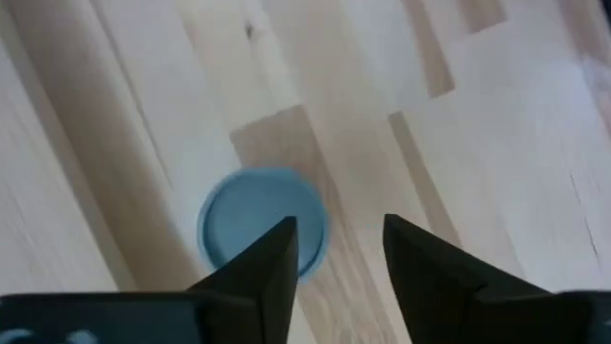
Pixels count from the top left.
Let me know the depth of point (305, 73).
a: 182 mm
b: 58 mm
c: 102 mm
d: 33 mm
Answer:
a
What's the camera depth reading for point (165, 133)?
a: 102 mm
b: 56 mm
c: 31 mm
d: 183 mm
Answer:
d
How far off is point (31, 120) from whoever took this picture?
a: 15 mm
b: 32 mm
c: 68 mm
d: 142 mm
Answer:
d
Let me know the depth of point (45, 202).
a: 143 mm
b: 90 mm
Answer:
a
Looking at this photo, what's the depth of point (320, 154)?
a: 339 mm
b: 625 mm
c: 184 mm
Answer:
c
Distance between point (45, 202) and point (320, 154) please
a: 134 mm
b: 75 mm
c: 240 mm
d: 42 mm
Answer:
a
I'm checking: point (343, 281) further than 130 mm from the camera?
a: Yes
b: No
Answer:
a
